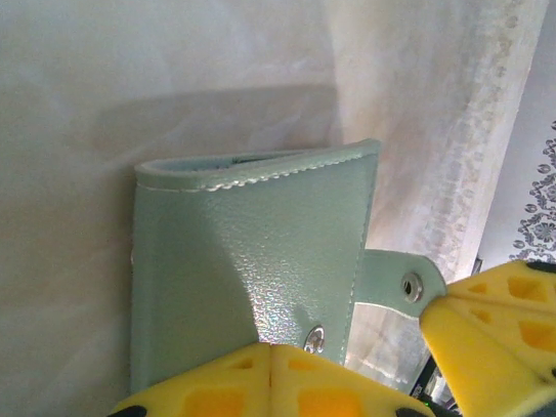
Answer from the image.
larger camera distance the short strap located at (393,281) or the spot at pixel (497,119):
The spot at pixel (497,119)
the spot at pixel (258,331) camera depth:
8.7 cm
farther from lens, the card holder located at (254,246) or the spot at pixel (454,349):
The spot at pixel (454,349)
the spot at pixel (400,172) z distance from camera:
18.4 cm
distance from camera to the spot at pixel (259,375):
7.3 cm
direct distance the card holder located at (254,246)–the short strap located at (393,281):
7.4 cm
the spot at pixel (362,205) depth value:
10.7 cm
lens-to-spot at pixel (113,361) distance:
7.4 cm
